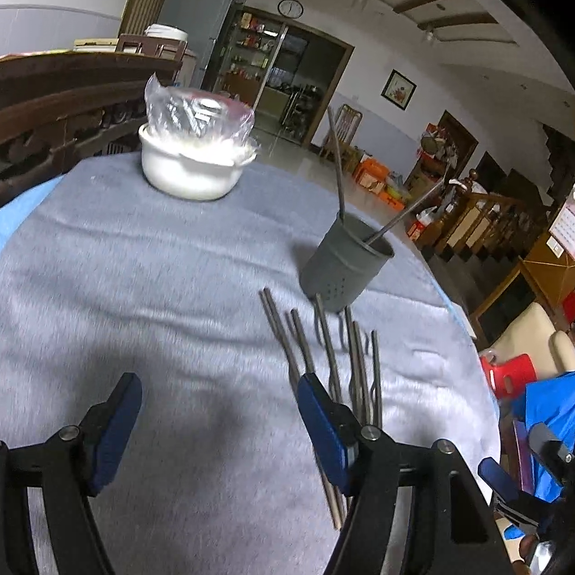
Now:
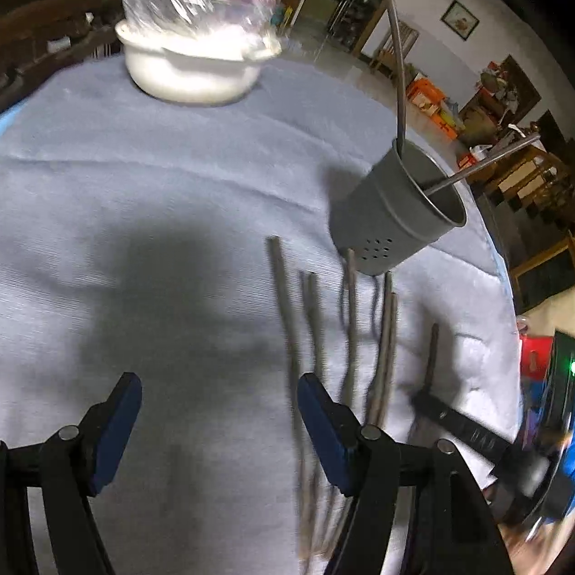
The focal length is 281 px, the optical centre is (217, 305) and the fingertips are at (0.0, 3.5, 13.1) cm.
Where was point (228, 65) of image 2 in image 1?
[221, 169]
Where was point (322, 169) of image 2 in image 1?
[290, 245]
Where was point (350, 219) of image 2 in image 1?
[314, 273]
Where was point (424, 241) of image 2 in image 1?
[367, 276]
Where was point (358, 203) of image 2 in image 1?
[317, 260]
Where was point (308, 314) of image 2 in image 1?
[295, 337]
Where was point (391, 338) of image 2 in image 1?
[358, 350]
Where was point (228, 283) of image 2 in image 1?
[236, 319]
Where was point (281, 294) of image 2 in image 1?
[274, 325]
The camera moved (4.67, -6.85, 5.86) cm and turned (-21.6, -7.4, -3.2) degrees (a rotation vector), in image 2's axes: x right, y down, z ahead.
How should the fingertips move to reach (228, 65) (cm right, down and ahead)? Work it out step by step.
Same point in image 1: (221, 169)
Lens distortion: too large to triangulate
Depth by eye ≈ 19.2 cm
Right of the camera ≈ 1.1 cm
Down from the camera ≈ -22.6 cm
From the fingertips = (right, down, depth) - fingertips = (1.1, -22.6, 19.2) - (0.0, 3.5, 13.1) = (1.1, -26.1, 6.1) cm
Would closing now pinch that exact spot? no
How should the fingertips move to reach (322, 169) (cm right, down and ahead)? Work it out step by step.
Same point in image 1: (290, 245)
Lens distortion: too large to triangulate
Depth by eye ≈ 25.2 cm
Right of the camera ≈ 11.0 cm
Down from the camera ≈ -14.2 cm
From the fingertips = (right, down, depth) - fingertips = (11.0, -14.2, 25.2) - (0.0, 3.5, 13.1) = (11.0, -17.7, 12.1) cm
Would closing now pinch that exact spot? no
